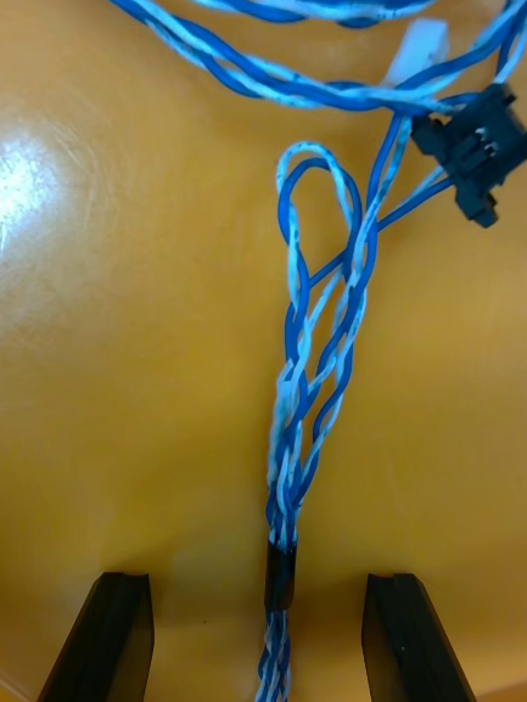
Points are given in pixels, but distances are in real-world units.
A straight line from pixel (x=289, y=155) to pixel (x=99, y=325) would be 4 centimetres long.
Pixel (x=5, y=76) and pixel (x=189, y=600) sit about 10 centimetres from each other.
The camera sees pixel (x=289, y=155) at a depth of 6 centimetres.
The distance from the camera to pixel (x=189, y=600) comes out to 10 centimetres.
